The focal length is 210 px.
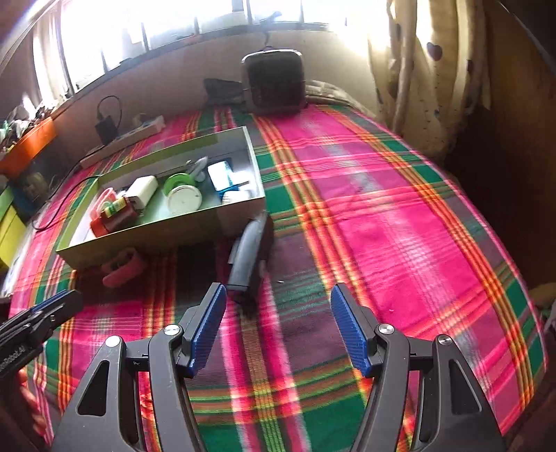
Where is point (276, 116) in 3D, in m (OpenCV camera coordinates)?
(-0.001, -0.224, 0.367)

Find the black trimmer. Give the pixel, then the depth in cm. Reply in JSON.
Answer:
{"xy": [248, 257], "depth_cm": 13.8}

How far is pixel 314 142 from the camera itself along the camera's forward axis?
0.921 ft

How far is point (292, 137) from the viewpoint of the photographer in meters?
0.30

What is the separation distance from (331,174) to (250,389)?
0.22 m

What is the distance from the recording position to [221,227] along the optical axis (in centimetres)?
17.1

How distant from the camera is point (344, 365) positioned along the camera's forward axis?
108mm

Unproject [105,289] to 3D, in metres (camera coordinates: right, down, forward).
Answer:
(-0.165, 0.054, 0.153)

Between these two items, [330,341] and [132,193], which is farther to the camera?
[132,193]

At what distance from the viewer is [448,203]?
18.5 cm

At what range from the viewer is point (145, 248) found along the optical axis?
0.17 m

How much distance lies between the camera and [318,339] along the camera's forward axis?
12.1 centimetres

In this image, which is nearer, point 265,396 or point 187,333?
point 187,333

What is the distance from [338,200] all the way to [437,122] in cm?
47.6

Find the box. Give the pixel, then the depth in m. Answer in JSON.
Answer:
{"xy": [146, 240], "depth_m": 0.161}

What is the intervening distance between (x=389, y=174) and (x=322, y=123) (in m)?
0.17

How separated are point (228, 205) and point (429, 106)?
0.56 meters

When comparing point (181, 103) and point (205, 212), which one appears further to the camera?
point (181, 103)

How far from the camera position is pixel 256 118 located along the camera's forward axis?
0.37m
